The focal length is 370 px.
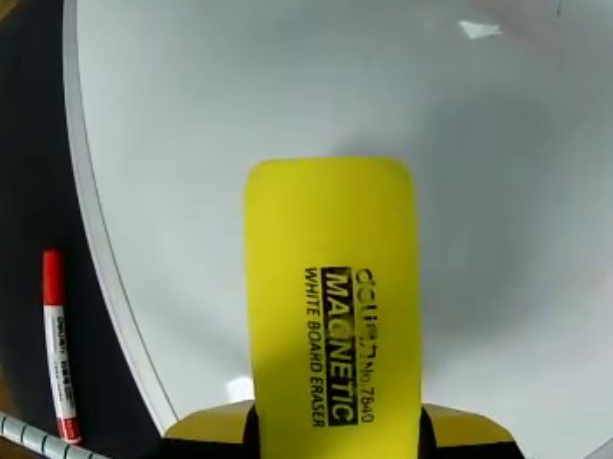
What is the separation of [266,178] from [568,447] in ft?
0.69

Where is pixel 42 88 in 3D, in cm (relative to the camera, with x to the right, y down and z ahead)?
(-23.7, -12.7, 24.8)

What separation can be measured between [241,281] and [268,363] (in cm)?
9.7

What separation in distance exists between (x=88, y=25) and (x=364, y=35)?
0.24 metres

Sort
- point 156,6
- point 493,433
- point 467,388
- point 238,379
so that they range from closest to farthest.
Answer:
point 493,433, point 467,388, point 238,379, point 156,6

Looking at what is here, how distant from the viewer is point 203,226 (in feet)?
0.64

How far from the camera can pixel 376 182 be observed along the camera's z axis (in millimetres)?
100

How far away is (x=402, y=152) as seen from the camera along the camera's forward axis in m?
0.18

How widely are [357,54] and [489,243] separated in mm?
126

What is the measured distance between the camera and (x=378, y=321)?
0.09 meters

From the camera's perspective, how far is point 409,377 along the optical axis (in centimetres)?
9.0

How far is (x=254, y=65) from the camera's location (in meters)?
0.20

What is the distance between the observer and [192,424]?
83 millimetres

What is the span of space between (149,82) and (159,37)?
39 millimetres

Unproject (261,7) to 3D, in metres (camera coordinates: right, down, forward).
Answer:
(-0.033, -0.146, 0.210)

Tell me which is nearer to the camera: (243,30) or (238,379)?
(238,379)

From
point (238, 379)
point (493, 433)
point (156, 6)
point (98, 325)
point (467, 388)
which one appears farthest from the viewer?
point (156, 6)

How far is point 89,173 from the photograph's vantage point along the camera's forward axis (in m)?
0.22

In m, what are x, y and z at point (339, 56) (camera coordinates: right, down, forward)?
(0.017, -0.099, 0.194)

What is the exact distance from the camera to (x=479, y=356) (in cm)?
15.9

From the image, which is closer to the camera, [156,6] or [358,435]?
[358,435]

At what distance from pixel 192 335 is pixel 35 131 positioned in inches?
8.91
